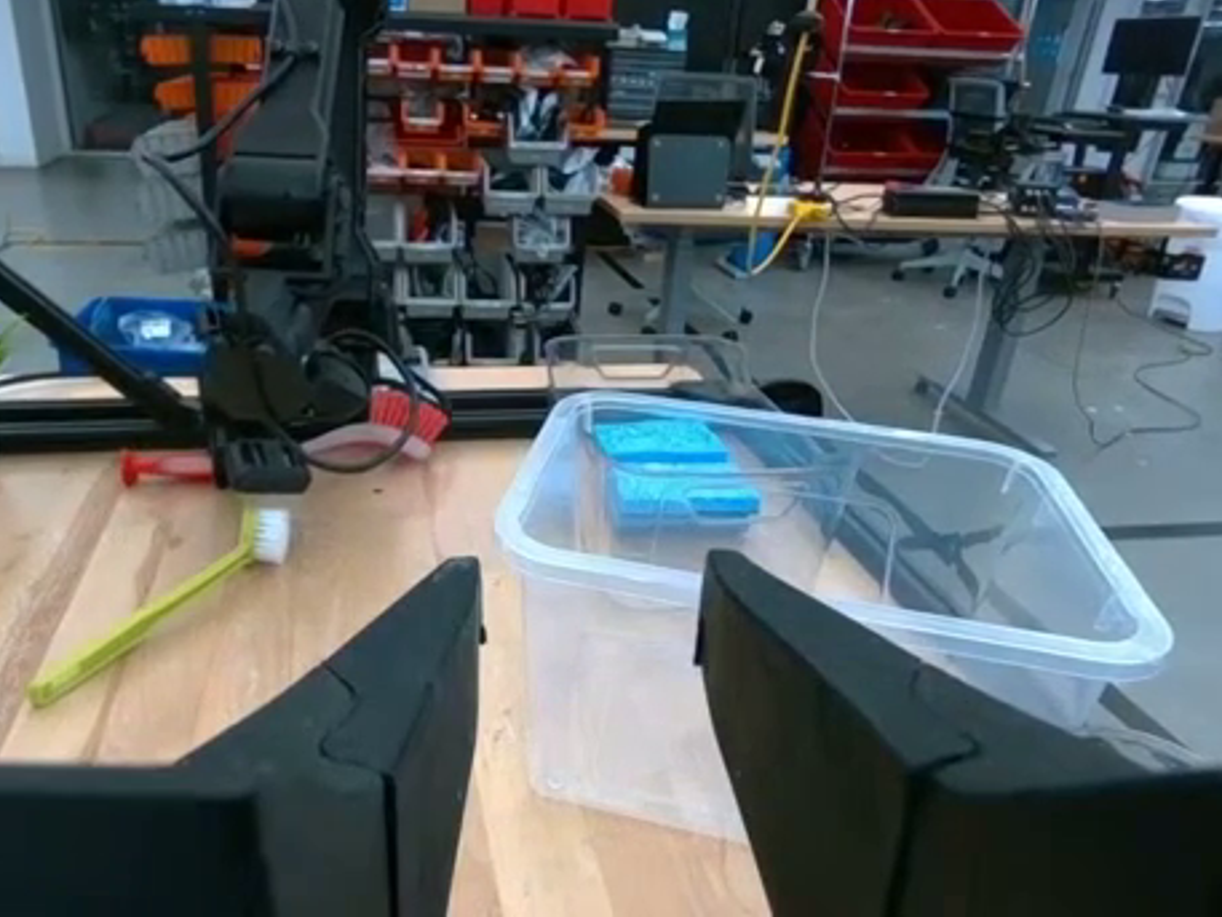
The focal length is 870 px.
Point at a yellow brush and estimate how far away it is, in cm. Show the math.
Pixel: (266, 525)
Edge pixels: (77, 686), (287, 516)
Apparent span = √((287 − 77)² + (686 − 516)²) = 270 px
Actual span ≈ 16.5 cm
Distance = focal length × actual span / apparent span = 870 × 16.5 / 270 = 53.2 cm
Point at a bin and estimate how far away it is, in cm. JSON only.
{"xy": [1204, 300], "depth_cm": 382.8}
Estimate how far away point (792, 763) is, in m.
0.08
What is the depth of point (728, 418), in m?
0.49
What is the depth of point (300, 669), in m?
0.49
